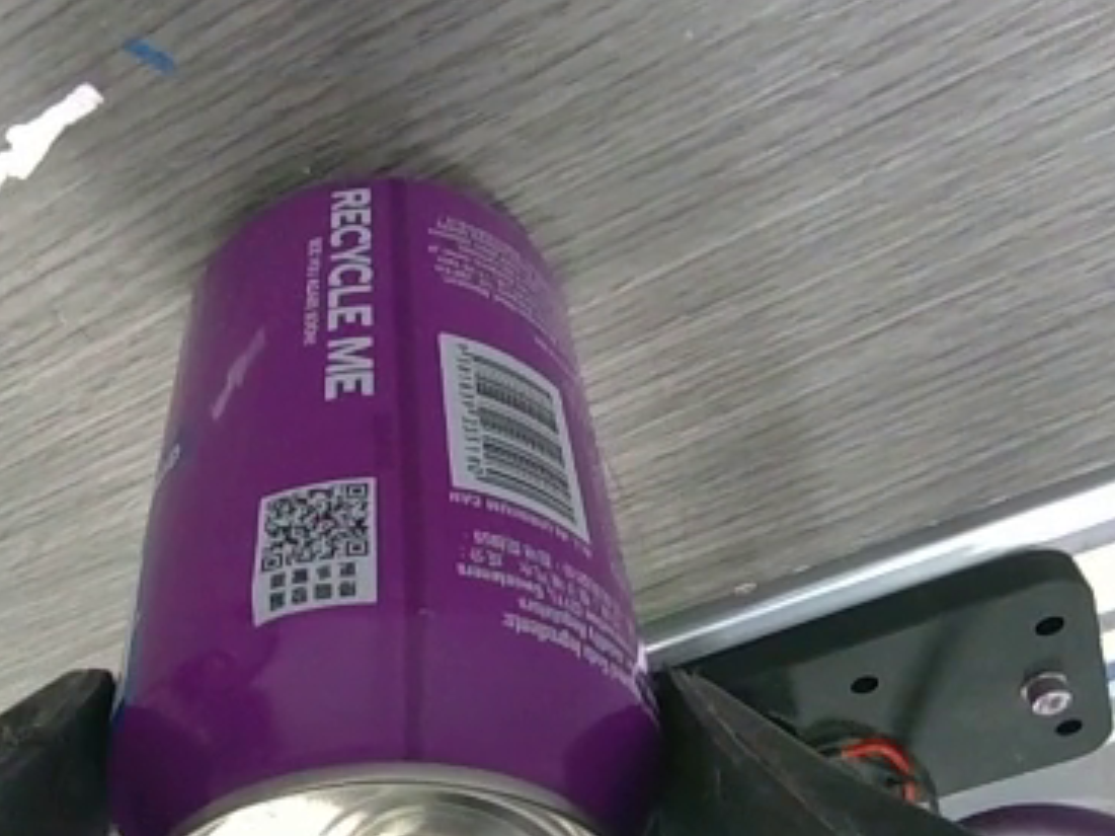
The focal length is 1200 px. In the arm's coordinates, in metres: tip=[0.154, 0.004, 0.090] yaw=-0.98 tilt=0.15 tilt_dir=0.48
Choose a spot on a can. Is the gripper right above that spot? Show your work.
Can: at (387, 737)
Spot straight below the gripper: (380, 338)
Gap right in the picture ≈ 0.001 m
Gap up in the picture ≈ 0.026 m, ignoring height (the point only appears below the landing spot because of the viewpoint)
Picture right, in the arm's axes = (cos(yaw), sin(yaw)) = (cos(-0.98), sin(-0.98)) = (0.557, -0.830)
Picture up, in the arm's axes = (-sin(yaw), cos(yaw)) = (0.830, 0.557)
Move = gap right * picture right + gap up * picture up = 0.001 * (0.557, -0.830) + 0.026 * (0.830, 0.557) = (0.022, 0.014) m
Target = tip + move = (0.154, 0.004) + (0.022, 0.014) = (0.176, 0.018) m
Distance to move = sqrt(0.022^2 + 0.014^2) = 0.026 m
Lined up (within 0.02 m)? 0.026 >= 0.02, so no
